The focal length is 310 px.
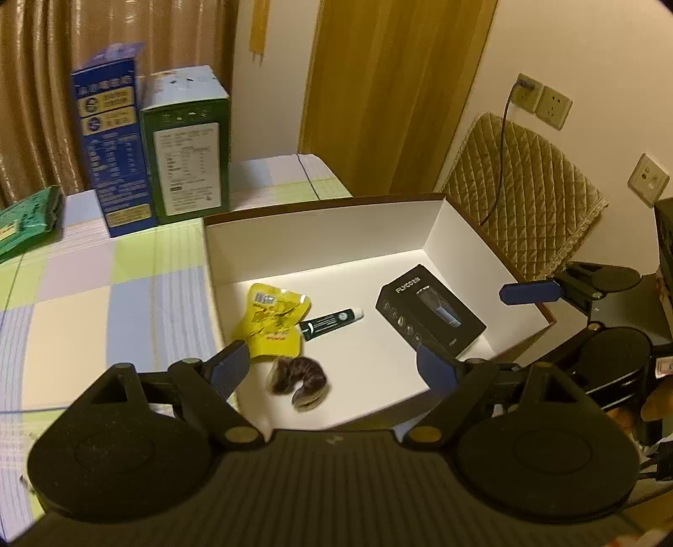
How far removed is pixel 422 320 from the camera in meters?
0.355

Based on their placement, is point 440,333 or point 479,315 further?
point 479,315

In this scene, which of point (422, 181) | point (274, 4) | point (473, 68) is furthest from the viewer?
point (422, 181)

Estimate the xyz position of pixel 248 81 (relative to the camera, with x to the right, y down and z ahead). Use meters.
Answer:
(-0.299, -0.663, 0.936)

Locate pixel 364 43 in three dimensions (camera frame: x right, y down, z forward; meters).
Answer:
(0.066, -0.475, 0.532)

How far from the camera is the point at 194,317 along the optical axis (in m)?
0.358

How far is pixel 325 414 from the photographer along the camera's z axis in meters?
0.304

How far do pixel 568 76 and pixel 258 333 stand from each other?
2.734 feet

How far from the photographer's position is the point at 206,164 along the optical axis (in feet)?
1.371

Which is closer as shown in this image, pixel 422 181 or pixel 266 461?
pixel 266 461

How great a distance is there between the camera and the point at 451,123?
812 mm

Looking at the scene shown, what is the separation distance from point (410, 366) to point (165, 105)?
45.7 centimetres

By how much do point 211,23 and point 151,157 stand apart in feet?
3.269

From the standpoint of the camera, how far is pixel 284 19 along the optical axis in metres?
0.582

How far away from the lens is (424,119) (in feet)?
2.493

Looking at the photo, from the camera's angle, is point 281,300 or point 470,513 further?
point 281,300

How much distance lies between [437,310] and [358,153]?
1.689ft

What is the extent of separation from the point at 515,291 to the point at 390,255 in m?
0.273

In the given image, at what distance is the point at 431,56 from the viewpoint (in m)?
0.614

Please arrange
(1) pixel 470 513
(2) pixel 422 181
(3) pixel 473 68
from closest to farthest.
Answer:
1. (1) pixel 470 513
2. (3) pixel 473 68
3. (2) pixel 422 181

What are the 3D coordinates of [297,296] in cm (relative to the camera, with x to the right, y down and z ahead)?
(-4.6, 3.4, 39.0)

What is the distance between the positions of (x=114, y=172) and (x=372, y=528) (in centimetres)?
47.9

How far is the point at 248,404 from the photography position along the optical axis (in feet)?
0.965
